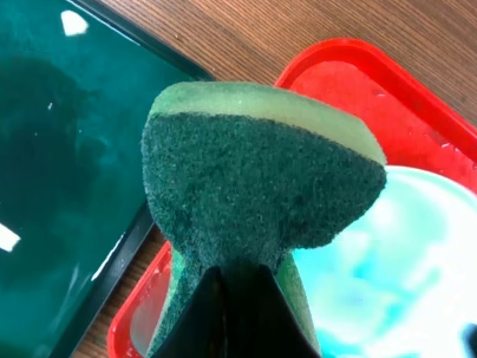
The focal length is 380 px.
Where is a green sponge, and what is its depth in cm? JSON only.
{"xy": [265, 175], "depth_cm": 9.2}
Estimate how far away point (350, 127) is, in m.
0.102
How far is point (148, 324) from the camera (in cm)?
28.9
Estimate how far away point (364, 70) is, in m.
0.269
